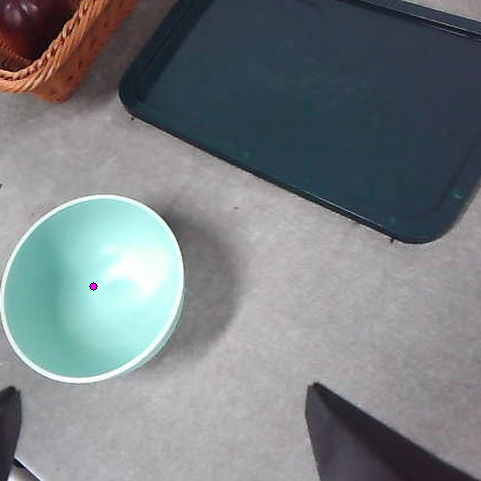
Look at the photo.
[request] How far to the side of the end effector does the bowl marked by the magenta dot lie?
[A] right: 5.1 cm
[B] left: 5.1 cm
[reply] [B]
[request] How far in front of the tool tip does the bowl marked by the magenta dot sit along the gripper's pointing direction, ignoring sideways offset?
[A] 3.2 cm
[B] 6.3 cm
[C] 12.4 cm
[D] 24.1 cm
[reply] [D]
